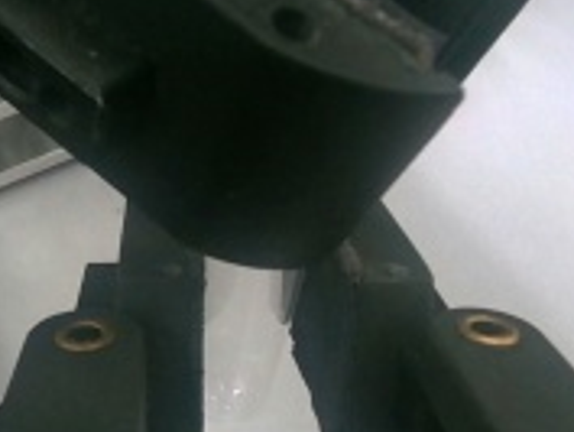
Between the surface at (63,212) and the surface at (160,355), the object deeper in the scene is the surface at (63,212).
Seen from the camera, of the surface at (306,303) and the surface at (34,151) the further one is the surface at (34,151).
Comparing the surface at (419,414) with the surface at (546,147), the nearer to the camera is the surface at (419,414).
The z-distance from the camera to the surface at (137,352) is 69mm.
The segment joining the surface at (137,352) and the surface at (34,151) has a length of 202mm.
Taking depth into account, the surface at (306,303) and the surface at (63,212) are 177mm apart.
